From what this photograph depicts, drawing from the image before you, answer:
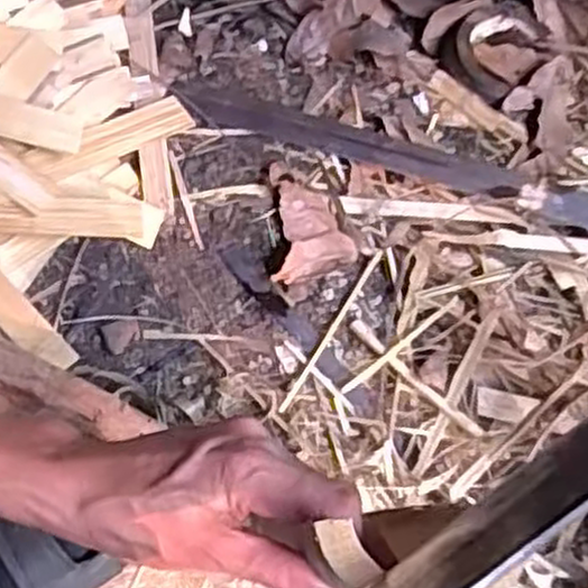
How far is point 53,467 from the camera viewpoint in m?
0.353

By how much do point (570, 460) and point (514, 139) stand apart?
448mm

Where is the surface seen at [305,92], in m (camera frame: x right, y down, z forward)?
(0.007, -0.164, 0.715)

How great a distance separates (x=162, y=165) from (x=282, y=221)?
10.4 cm

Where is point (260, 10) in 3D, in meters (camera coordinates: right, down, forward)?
(-0.030, -0.239, 0.737)

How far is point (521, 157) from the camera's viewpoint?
71.7 centimetres

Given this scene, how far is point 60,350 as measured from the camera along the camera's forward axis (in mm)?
594

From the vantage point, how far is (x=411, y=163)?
68.5cm

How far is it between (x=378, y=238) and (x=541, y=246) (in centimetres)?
12.1

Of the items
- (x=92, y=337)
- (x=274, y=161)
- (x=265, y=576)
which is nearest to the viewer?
(x=265, y=576)

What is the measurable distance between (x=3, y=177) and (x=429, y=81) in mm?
360

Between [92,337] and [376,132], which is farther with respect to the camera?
[376,132]

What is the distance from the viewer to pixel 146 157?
658 mm

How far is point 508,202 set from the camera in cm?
68.4

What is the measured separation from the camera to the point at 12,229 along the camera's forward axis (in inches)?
23.09

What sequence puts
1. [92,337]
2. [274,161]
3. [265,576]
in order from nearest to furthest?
[265,576], [92,337], [274,161]

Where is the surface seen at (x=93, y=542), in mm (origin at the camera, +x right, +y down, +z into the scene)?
(-85, 106, 355)

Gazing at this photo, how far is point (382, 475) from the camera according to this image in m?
0.576

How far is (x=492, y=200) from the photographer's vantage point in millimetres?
687

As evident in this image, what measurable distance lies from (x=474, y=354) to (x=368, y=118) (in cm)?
21.7

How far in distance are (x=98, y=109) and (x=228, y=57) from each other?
0.131 meters
